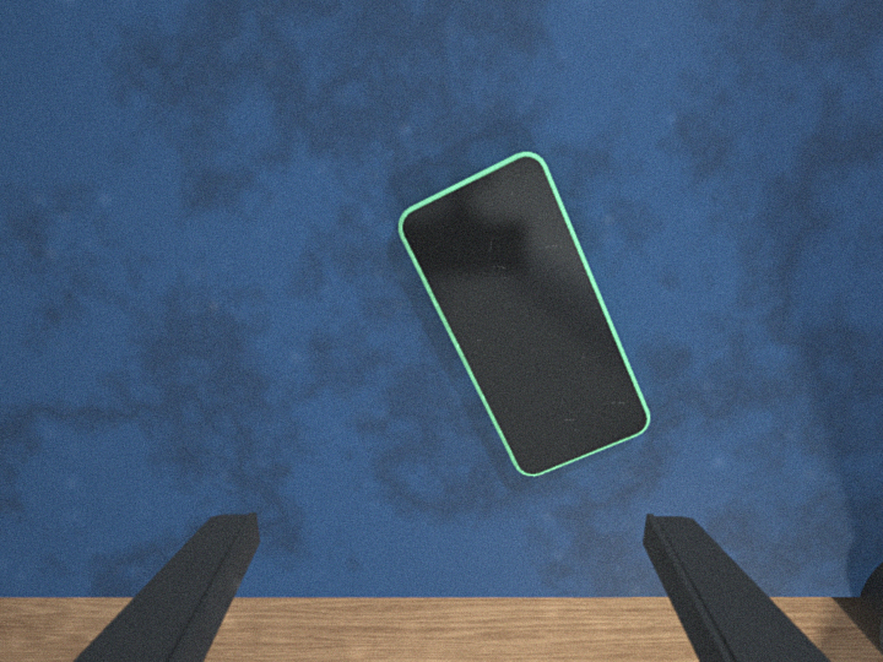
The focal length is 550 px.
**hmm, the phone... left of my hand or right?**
right

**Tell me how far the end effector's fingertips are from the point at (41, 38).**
29.0 centimeters

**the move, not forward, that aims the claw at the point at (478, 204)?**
1.3 centimeters right / 4.2 centimeters up

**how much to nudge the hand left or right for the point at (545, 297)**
4.6 centimeters right

